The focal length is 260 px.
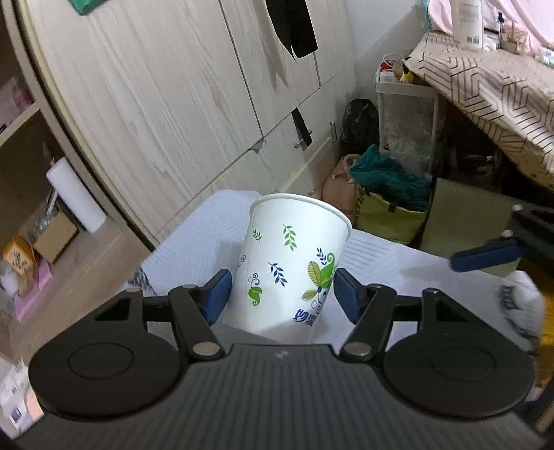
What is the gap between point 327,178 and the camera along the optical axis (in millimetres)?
1073

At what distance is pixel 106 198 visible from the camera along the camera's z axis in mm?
446

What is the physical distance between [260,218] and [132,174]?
38.2cm

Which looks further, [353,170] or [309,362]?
[353,170]

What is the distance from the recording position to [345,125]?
1087 mm

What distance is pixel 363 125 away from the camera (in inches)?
40.65

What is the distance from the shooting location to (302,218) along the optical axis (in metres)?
0.143

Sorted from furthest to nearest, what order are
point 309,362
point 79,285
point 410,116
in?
point 410,116
point 79,285
point 309,362

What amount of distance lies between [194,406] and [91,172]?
516mm

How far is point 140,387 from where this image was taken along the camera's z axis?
1.68 inches

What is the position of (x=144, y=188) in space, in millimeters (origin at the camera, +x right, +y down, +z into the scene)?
(-263, -48, 451)

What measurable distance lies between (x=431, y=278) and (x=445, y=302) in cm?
13.2

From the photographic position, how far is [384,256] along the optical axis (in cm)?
21.3

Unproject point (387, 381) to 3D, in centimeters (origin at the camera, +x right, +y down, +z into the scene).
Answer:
(2.5, 3.9, 4.7)

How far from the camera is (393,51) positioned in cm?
90.5

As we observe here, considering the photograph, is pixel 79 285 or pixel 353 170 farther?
pixel 353 170

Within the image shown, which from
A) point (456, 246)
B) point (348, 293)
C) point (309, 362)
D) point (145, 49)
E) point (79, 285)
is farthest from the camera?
point (456, 246)

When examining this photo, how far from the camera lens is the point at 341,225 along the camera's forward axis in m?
0.152

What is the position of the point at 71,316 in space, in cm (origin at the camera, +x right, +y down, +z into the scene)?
(-42.4, 21.2, 36.4)

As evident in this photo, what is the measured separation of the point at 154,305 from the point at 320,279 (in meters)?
0.085

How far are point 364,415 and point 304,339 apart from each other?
0.091 m

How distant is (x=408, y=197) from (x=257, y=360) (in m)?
0.840

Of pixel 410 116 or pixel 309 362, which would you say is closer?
pixel 309 362
